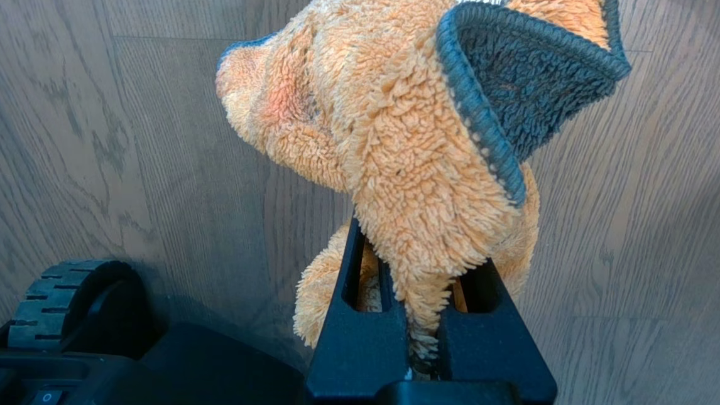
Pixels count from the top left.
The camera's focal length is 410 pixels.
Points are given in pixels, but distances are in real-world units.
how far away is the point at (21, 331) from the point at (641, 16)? around 62.4 cm
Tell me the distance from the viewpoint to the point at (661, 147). around 37.1 cm
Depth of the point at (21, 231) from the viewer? around 48.6 cm
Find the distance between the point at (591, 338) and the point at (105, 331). around 55.0 cm
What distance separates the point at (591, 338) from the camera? around 47.1 cm
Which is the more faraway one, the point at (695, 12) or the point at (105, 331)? the point at (105, 331)
